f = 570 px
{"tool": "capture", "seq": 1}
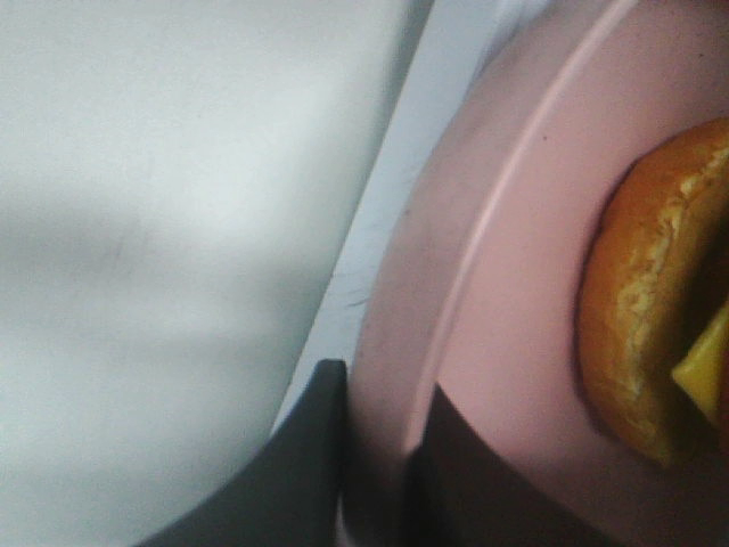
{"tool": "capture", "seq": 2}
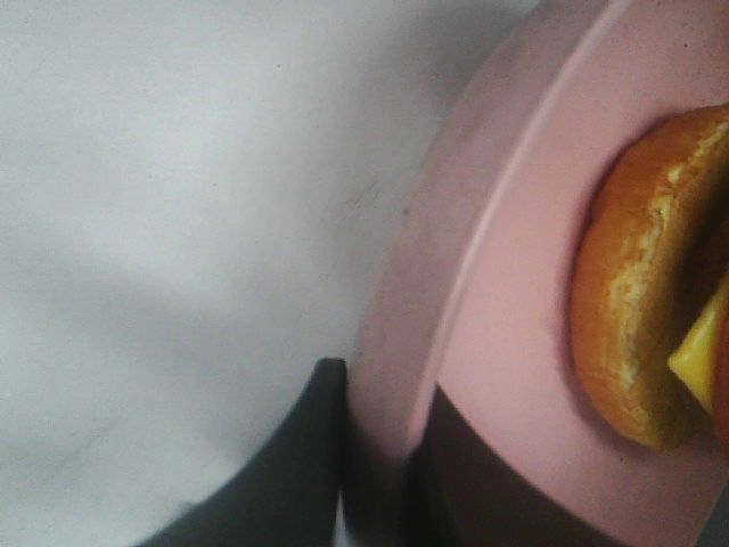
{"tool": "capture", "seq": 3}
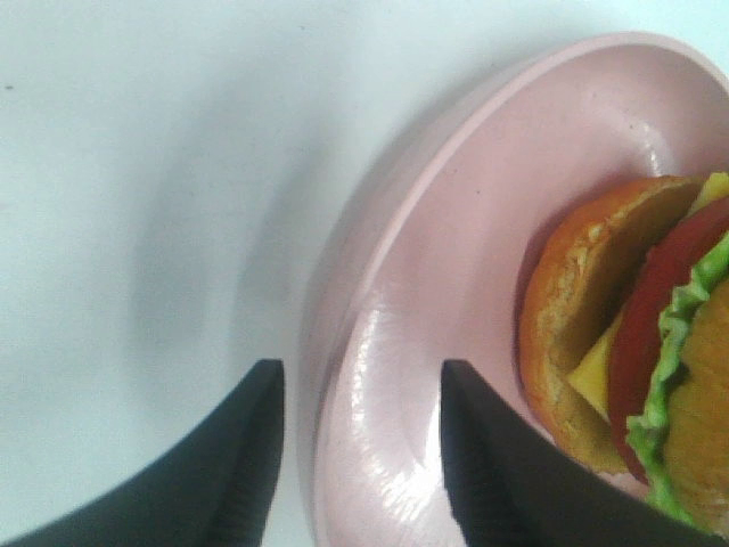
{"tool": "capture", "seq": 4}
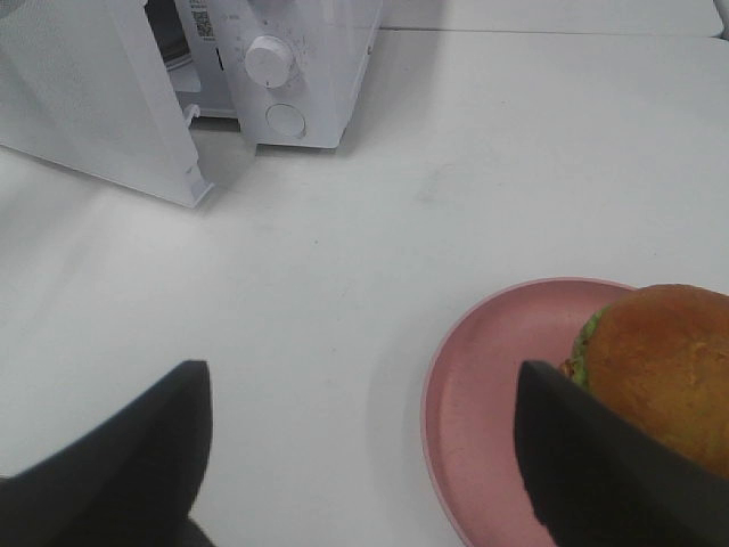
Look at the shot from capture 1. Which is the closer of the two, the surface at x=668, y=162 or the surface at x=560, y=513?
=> surface at x=560, y=513
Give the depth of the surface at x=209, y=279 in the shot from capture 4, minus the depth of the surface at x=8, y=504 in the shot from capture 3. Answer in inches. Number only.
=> 13.0
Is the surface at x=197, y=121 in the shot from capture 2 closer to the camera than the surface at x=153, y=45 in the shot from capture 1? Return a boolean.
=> False
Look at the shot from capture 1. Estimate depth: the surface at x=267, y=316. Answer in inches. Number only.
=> 6.8
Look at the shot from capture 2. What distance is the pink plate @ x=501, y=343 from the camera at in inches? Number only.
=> 5.5
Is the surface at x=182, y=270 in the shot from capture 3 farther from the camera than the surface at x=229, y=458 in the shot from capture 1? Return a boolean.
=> False
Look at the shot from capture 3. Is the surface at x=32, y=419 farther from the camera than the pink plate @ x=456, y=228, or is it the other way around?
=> pink plate @ x=456, y=228
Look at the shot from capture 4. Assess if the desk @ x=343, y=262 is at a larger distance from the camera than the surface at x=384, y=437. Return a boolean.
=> True
